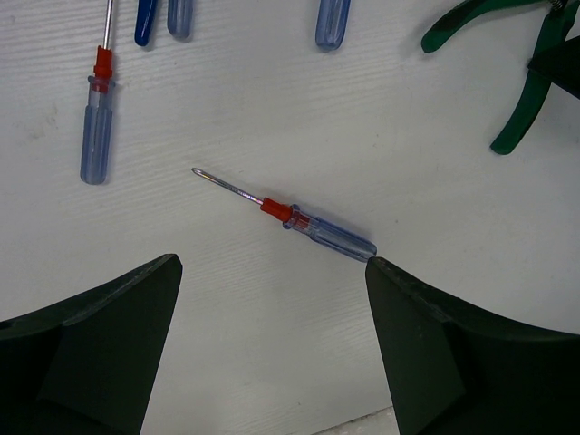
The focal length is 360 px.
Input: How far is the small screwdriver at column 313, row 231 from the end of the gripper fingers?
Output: Roughly 12.4 centimeters
